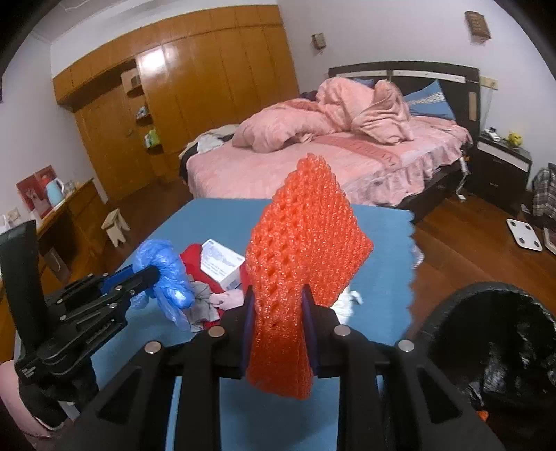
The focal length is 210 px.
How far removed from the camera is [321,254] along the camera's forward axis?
0.441 ft

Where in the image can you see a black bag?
[504, 347]

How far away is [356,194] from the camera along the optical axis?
0.702m

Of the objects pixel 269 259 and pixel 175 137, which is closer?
pixel 269 259

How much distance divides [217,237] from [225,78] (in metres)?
3.102

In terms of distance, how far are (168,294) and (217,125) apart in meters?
3.168

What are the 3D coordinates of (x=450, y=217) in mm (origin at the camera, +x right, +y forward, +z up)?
(1083, 1015, 128)

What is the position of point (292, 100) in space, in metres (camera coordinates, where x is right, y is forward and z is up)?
(0.102, 1.307, 0.984)

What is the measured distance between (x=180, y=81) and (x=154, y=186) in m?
1.653

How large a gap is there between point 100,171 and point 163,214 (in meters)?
1.935

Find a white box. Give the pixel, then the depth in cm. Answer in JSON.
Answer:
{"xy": [222, 260], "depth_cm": 31.6}

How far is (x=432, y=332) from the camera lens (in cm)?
16.4

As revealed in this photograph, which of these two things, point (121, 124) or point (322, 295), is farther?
point (121, 124)

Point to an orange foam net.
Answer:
[302, 250]

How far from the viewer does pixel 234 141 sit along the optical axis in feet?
4.144

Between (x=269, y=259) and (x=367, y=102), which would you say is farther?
(x=367, y=102)

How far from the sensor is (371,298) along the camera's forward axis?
24.8 centimetres

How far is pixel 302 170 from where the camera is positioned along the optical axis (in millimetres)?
142

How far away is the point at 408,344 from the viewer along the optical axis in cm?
6.1

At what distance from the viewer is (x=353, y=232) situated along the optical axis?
0.526ft
